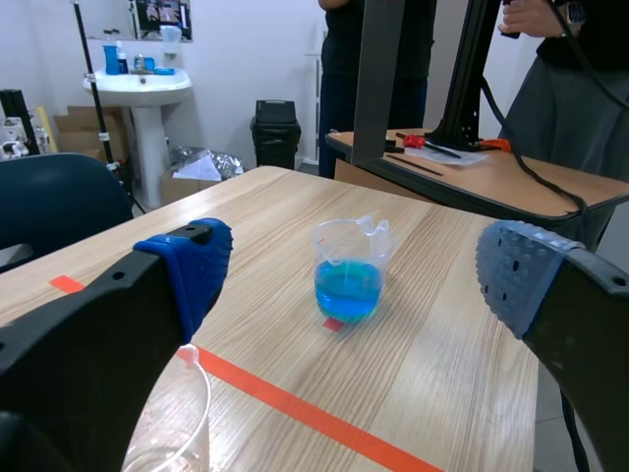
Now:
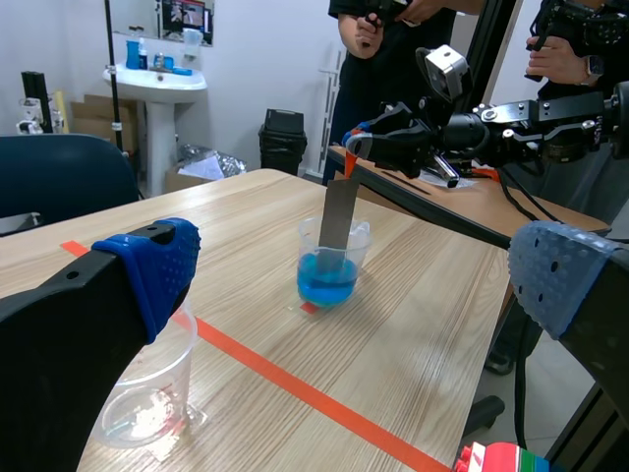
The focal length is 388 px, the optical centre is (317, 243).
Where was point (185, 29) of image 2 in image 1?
[162, 27]
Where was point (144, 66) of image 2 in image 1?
[125, 70]
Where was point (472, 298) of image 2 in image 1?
hidden
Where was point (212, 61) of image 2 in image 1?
[194, 57]
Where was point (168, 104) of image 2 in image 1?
[154, 107]
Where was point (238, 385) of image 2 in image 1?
[266, 434]
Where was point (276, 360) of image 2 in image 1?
[306, 395]
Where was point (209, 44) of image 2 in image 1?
[189, 40]
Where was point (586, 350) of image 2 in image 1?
on the gripper
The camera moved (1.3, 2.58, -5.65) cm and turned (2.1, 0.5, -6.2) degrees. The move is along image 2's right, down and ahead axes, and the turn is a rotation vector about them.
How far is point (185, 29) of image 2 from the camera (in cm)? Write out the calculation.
In image 1: (162, 27)
Lens distortion: small
Corrected for the turn = (162, 27) rotated by (-2.1, -0.5, 6.2) degrees = (184, 29)
Parallax in x = 184 − 185 = -1 px, too small to triangulate
Estimated depth ≈ 250.7 cm
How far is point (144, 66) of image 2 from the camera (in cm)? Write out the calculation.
In image 1: (125, 70)
Lens distortion: small
Corrected for the turn = (125, 70) rotated by (-2.1, -0.5, 6.2) degrees = (143, 67)
Parallax in x = 143 − 144 = -1 px, too small to triangulate
Estimated depth ≈ 248.4 cm
